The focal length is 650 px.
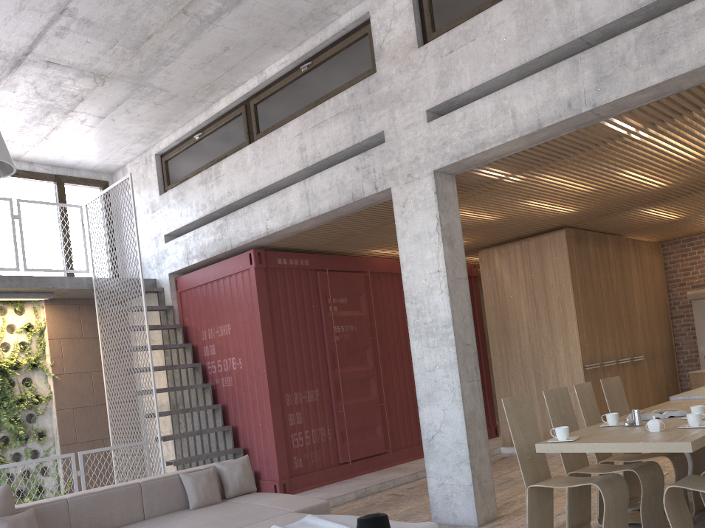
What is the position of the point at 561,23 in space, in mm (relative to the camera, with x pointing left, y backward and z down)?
(-1601, -5247, -1823)

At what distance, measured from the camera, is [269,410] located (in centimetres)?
783

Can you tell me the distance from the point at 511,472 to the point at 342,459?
2226 millimetres

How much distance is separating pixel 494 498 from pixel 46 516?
3829 millimetres

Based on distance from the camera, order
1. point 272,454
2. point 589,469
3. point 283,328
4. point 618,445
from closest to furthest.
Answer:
point 618,445 < point 589,469 < point 272,454 < point 283,328

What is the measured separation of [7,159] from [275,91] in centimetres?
418

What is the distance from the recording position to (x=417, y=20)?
633 cm

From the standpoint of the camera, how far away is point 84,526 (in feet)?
16.4

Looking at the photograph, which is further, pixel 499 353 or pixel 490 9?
pixel 499 353

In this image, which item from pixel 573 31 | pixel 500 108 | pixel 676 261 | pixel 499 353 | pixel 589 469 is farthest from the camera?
pixel 676 261

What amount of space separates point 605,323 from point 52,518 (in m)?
7.98

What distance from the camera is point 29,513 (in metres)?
4.62

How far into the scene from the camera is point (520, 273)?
9.76 metres

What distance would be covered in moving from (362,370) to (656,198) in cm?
443

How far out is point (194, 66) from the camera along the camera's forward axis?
7.62 metres

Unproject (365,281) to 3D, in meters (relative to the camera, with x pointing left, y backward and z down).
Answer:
(-0.18, -9.51, 0.26)

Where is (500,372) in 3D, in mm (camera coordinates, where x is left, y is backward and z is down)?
(-2304, -9888, 1670)

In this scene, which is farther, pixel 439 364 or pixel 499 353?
pixel 499 353

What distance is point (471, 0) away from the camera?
19.6ft

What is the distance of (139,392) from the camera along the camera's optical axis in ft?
26.0

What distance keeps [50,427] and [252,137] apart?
4991mm

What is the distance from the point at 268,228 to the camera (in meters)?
7.77

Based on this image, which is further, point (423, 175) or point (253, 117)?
point (253, 117)
